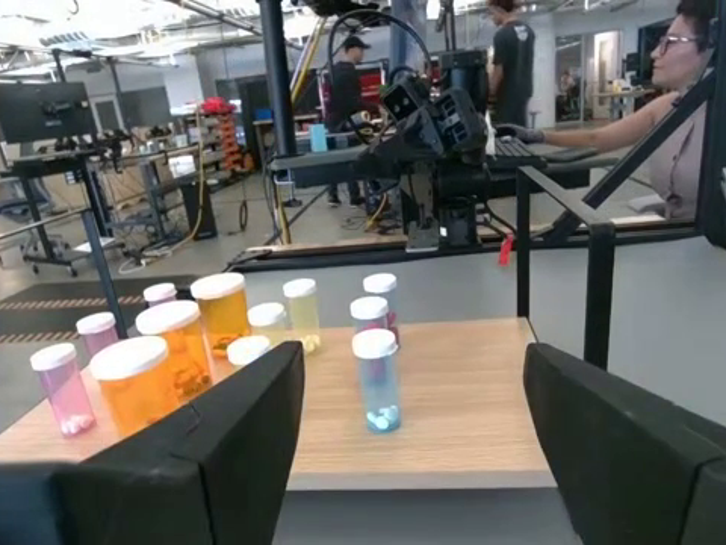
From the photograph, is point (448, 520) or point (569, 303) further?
point (569, 303)

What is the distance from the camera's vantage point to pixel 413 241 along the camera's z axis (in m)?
0.695

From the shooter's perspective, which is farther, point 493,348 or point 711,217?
point 711,217

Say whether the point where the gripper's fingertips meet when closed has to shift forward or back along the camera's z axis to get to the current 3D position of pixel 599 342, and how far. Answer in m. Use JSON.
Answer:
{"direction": "forward", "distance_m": 0.109}

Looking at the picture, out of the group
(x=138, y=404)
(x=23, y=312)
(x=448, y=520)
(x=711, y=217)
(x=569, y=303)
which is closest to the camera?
(x=448, y=520)

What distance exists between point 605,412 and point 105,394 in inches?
12.29

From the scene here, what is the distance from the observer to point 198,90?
12.549 ft

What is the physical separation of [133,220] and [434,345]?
3.575 metres

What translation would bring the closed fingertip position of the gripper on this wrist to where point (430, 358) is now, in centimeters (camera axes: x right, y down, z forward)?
(3.3, 3.7, 21.8)

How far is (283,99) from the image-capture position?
101.6 centimetres

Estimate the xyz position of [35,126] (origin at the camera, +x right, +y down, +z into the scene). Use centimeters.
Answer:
(-206.8, -92.2, 310.8)

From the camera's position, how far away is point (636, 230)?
0.647 meters

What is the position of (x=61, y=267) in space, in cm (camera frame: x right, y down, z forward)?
(-199.8, -3.5, 325.6)

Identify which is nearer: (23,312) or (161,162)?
(23,312)

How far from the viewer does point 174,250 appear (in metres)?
3.137

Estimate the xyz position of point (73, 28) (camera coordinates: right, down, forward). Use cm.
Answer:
(-215.8, -182.1, 366.6)

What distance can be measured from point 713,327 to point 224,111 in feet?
12.295

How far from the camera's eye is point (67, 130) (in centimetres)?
323.3

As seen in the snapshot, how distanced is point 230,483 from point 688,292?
0.493 m

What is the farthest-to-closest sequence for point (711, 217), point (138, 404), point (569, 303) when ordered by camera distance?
1. point (711, 217)
2. point (569, 303)
3. point (138, 404)

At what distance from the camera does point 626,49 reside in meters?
3.212

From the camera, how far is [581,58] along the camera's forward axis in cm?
324.5

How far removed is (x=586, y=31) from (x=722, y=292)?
3390mm

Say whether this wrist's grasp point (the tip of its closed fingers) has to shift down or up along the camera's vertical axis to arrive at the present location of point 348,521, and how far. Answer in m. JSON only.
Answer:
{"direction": "down", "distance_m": 0.114}

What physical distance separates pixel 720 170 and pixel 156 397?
72.8cm

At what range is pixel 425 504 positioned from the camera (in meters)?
0.264

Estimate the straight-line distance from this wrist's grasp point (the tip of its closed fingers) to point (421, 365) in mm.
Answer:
217
